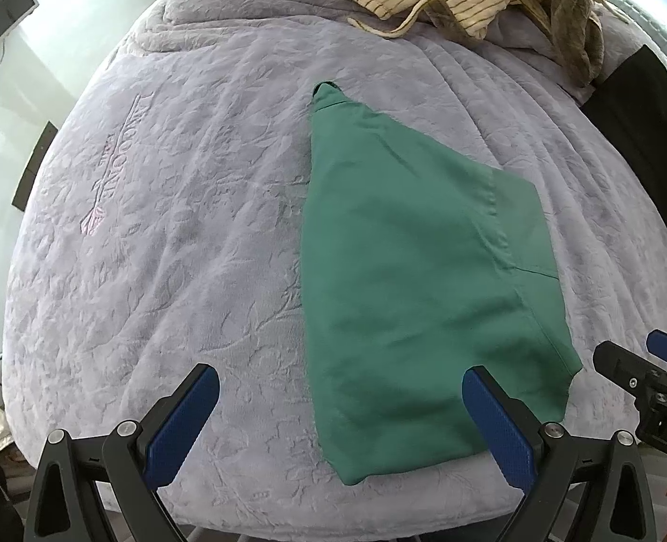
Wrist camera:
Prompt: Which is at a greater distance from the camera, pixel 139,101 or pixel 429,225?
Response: Pixel 139,101.

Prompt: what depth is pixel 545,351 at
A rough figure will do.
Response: 0.21 m.

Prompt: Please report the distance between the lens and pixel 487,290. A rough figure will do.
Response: 0.23 m.

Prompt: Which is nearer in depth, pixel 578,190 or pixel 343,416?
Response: Pixel 343,416.

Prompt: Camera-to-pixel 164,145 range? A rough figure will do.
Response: 0.34 m.

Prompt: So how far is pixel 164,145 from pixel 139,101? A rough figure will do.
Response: 0.16 m.

